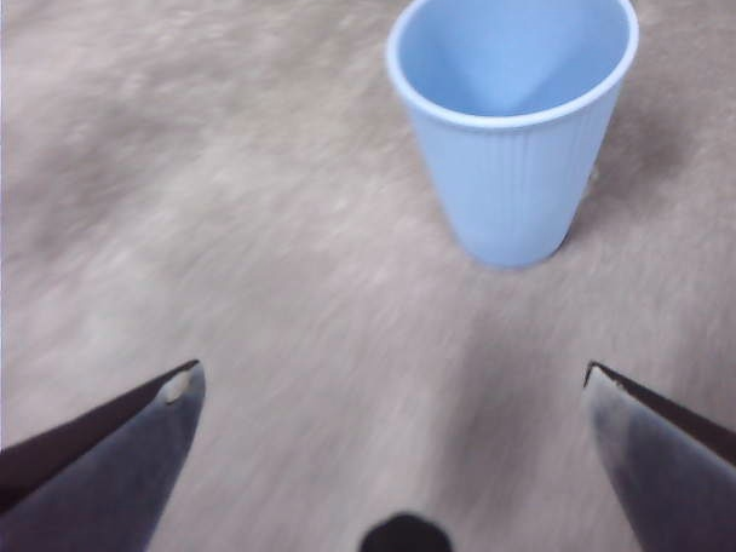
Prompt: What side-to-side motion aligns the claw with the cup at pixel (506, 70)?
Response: Right: 4.5 cm

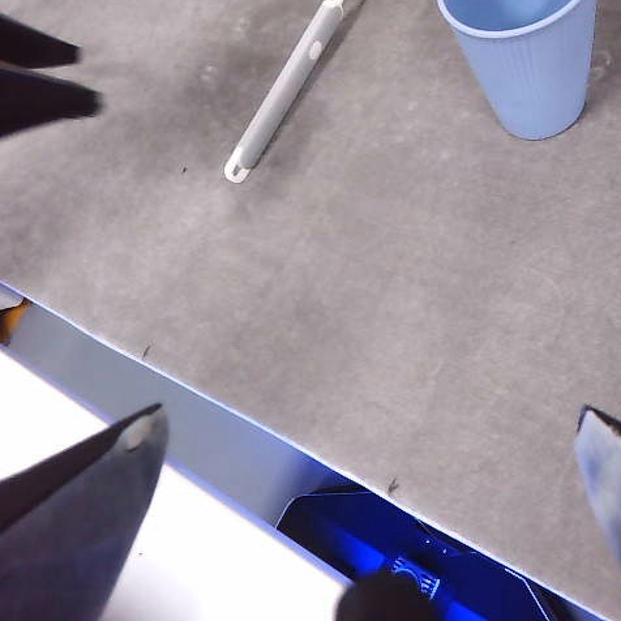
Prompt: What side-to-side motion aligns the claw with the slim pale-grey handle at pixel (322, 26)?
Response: Left: 4.0 cm

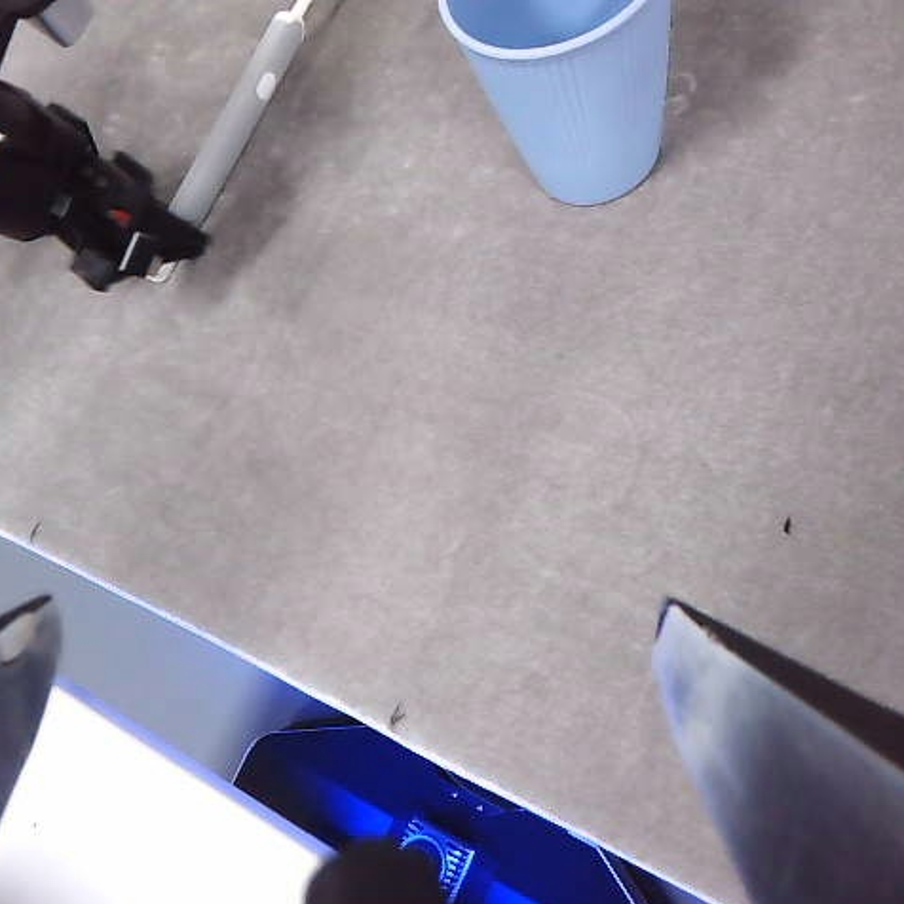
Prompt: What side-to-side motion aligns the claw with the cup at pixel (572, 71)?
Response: Right: 7.2 cm

